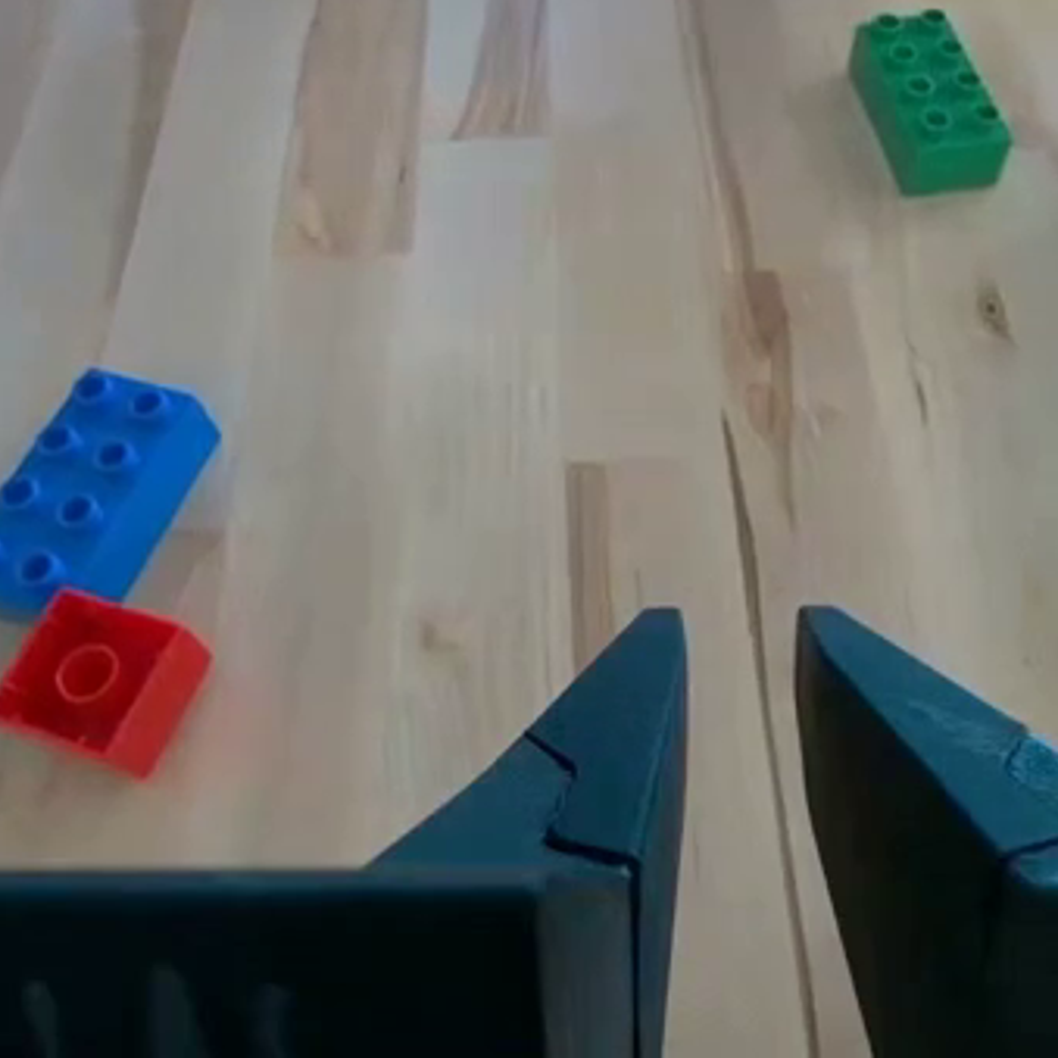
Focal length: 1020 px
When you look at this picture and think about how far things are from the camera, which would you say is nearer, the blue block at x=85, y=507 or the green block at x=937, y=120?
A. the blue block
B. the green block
A
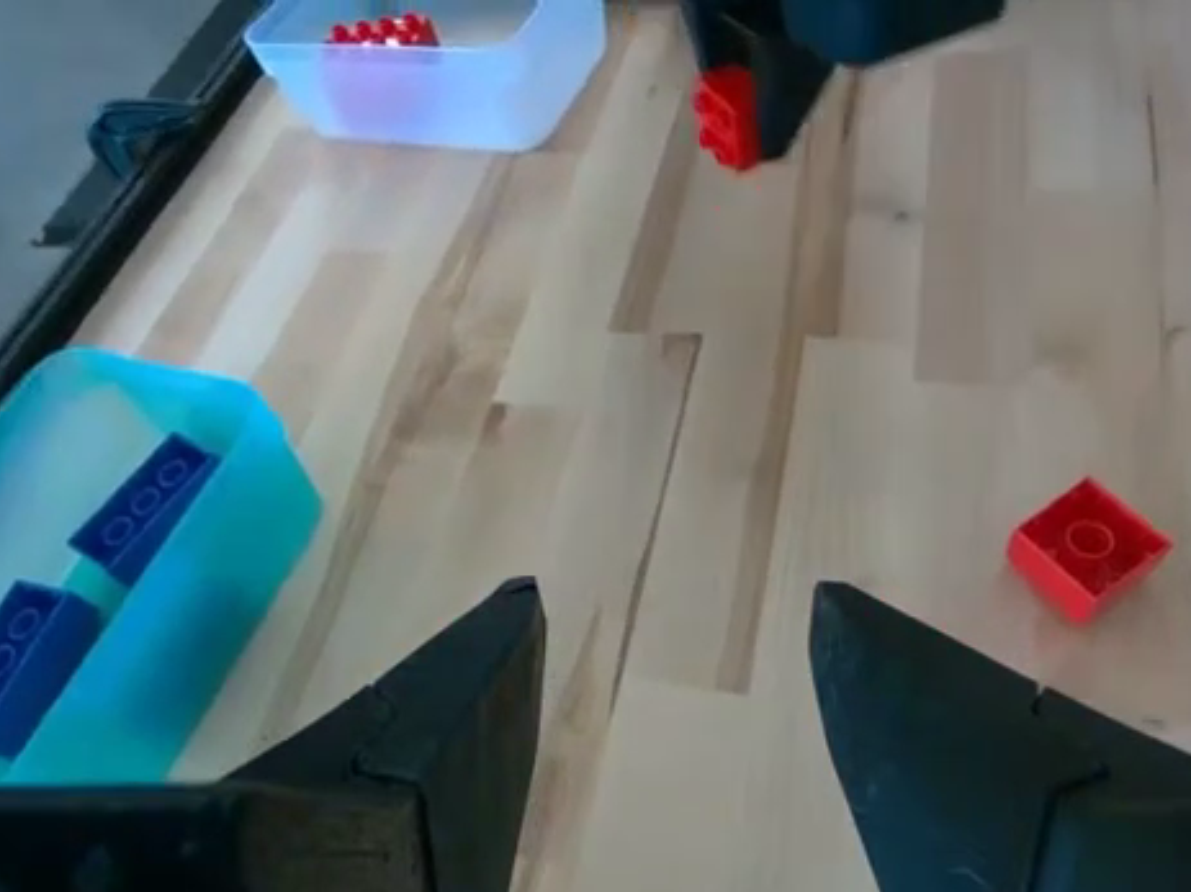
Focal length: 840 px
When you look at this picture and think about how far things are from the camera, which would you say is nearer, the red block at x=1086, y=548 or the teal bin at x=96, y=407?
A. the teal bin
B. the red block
B
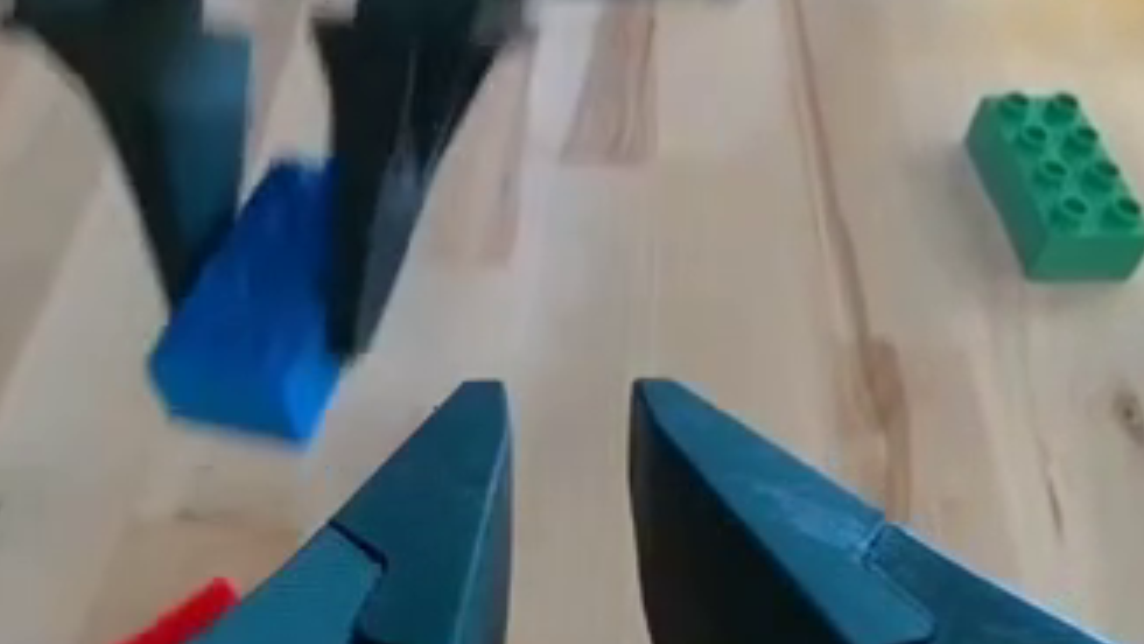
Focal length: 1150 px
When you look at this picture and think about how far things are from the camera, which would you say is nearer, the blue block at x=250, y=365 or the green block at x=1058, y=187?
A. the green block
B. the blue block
B
